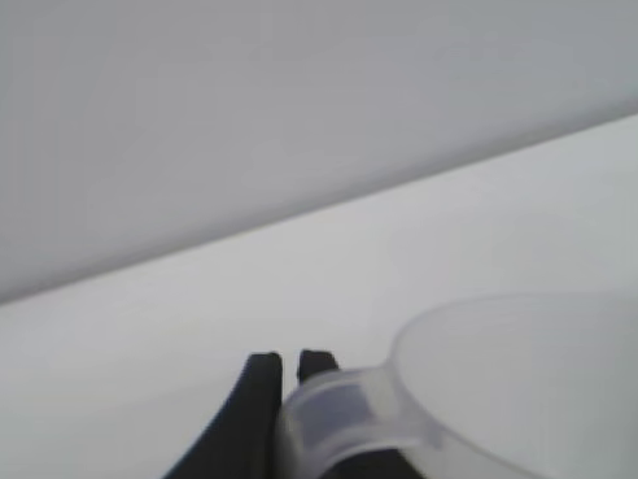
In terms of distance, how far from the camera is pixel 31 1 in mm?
241

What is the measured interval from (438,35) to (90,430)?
0.223 meters

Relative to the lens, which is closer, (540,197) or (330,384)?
(330,384)

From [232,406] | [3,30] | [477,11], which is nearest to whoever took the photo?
[232,406]

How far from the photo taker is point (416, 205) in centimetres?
31.8

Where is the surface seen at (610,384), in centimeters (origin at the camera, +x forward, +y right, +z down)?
(24.5, 10.4, 5.2)

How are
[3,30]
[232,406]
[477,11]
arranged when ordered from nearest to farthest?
[232,406]
[3,30]
[477,11]

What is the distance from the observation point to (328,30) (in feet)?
0.938

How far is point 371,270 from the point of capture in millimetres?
293

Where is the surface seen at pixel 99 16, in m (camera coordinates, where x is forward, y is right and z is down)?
(0.251, -0.083, -0.084)

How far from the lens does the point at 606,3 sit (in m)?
0.322

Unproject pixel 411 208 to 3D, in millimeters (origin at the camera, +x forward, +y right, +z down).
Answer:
(317, 43, -15)

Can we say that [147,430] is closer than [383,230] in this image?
Yes

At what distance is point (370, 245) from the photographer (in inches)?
11.95

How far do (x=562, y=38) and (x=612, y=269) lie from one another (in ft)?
0.387

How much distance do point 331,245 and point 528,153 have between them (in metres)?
0.111

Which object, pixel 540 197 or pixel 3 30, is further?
pixel 540 197

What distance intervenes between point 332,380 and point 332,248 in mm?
195

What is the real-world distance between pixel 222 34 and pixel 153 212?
92 mm

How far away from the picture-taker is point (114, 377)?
26.8 cm

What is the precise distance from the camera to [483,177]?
1.071 feet

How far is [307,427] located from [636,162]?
0.919 ft

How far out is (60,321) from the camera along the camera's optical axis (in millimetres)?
289
